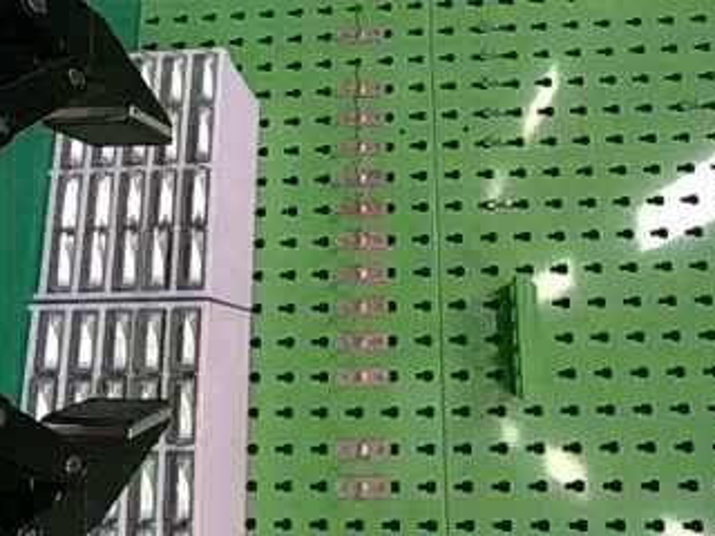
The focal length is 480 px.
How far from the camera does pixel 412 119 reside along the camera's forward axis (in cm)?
75.9

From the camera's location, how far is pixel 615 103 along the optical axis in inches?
28.43

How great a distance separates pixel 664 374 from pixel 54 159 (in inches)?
34.03

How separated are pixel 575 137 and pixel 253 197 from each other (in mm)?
500

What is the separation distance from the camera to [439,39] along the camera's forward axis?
77.7cm

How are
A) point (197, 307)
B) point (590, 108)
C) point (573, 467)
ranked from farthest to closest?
point (590, 108) → point (573, 467) → point (197, 307)

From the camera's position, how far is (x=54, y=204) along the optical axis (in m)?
0.627

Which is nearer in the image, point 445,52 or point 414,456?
point 414,456

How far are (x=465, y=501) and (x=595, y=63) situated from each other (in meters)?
0.685

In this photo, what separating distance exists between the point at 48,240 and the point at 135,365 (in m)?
0.202

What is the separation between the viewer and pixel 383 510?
653mm

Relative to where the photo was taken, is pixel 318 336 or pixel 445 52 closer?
pixel 318 336

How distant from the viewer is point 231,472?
631 millimetres

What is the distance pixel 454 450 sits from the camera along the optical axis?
26.40 inches

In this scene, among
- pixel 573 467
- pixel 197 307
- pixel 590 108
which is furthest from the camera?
pixel 590 108

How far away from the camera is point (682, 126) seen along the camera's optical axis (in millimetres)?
703

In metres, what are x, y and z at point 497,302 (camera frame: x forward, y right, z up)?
(0.697, 0.205, -0.051)

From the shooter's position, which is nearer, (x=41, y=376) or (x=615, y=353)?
(x=41, y=376)

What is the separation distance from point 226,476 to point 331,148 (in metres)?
0.491

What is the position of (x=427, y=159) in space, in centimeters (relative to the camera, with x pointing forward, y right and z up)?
(74.0, 10.9, 16.7)

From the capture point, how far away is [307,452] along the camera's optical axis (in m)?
0.679

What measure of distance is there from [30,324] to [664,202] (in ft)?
2.859

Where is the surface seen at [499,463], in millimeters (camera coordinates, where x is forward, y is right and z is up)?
(646, 195, -268)
